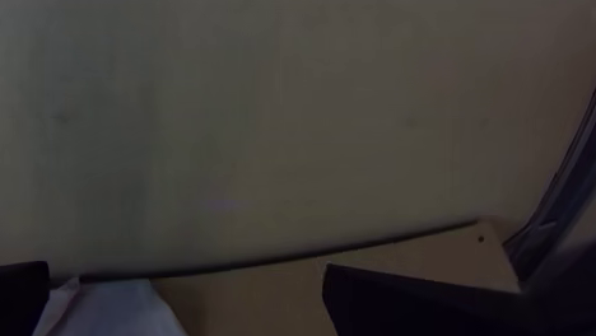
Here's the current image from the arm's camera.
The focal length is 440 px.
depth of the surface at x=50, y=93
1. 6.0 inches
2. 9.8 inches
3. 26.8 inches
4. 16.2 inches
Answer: 2. 9.8 inches
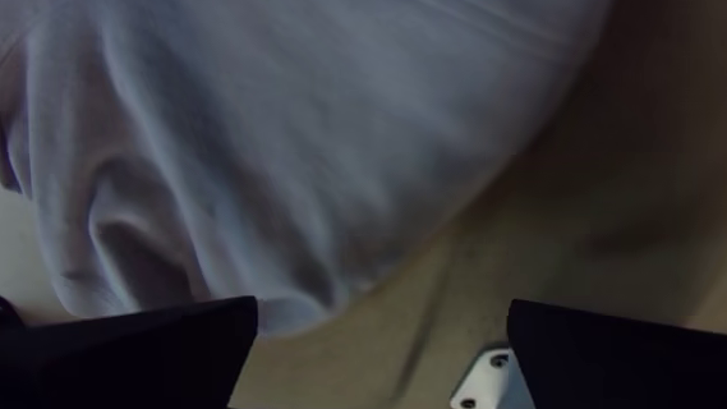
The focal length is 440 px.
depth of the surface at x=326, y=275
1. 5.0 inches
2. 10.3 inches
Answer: 1. 5.0 inches
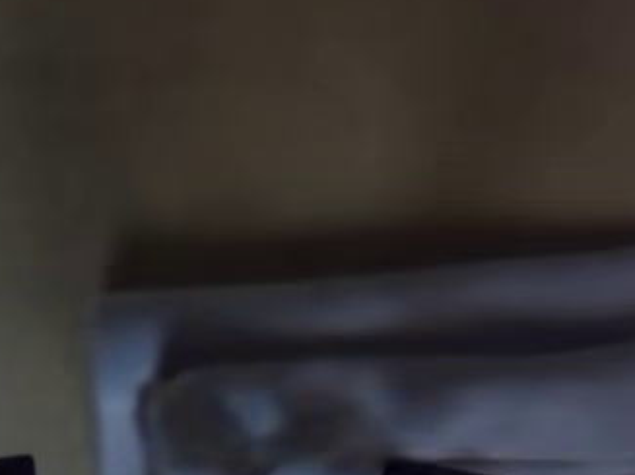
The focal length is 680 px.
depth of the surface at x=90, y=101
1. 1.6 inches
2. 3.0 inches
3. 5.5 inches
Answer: 3. 5.5 inches
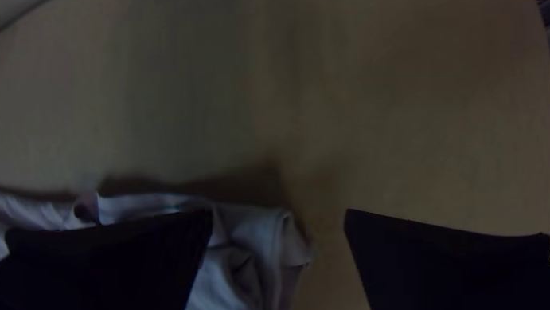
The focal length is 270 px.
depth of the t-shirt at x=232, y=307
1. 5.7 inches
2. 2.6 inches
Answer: 1. 5.7 inches
